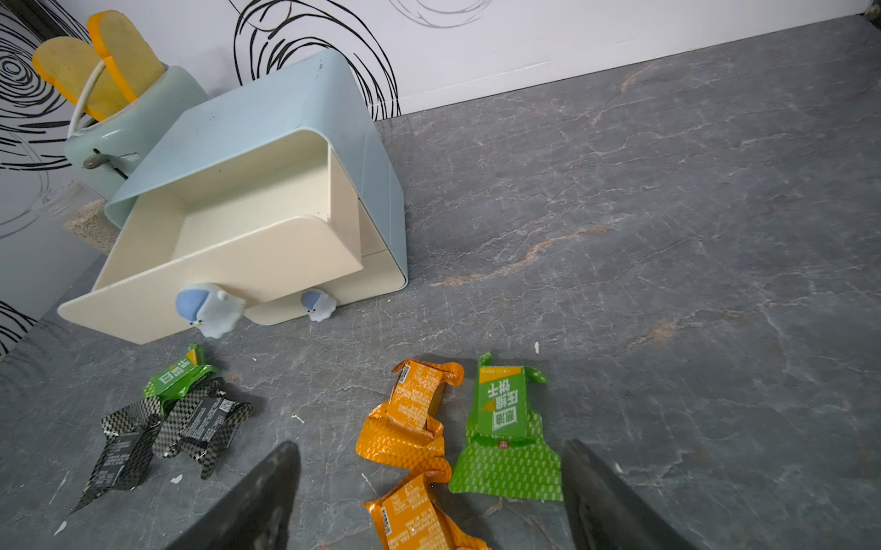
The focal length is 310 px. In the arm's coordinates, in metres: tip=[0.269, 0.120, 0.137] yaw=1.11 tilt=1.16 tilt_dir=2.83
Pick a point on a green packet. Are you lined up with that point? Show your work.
Green packet: at (509, 464)
Going straight down, the gripper lands at: (497, 490)
Offset right in the picture ≈ 0.009 m
Offset up in the picture ≈ 0.012 m
Picture right, in the arm's axes = (cos(yaw), sin(yaw)) = (cos(1.11), sin(1.11)) = (0.445, 0.896)
Picture up, in the arm's axes = (-sin(yaw), cos(yaw)) = (-0.896, 0.445)
Move = offset right × picture right + offset up × picture up = 0.009 × (0.445, 0.896) + 0.012 × (-0.896, 0.445) = (-0.007, 0.013) m
Goal = tip + move = (0.269, 0.120) + (-0.007, 0.013) = (0.262, 0.133) m
Length of the move = √((-0.007)² + 0.013²) = 0.015 m
Lined up (within 0.02 m)? 0.015 < 0.02, so yes
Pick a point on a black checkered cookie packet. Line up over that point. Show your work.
Black checkered cookie packet: at (206, 388)
Going straight down, the gripper lands at: (497, 490)
Offset right in the picture ≈ -0.270 m
Offset up in the picture ≈ 0.084 m
Picture right, in the arm's axes = (cos(yaw), sin(yaw)) = (cos(1.11), sin(1.11)) = (0.445, 0.896)
Picture up, in the arm's axes = (-sin(yaw), cos(yaw)) = (-0.896, 0.445)
Move = offset right × picture right + offset up × picture up = -0.270 × (0.445, 0.896) + 0.084 × (-0.896, 0.445) = (-0.195, -0.205) m
Goal = tip + move = (0.269, 0.120) + (-0.195, -0.205) = (0.074, -0.085) m
Length of the move = √((-0.195)² + (-0.205)²) = 0.283 m
Lined up already (within 0.02 m)? 0.283 ≥ 0.02, so no
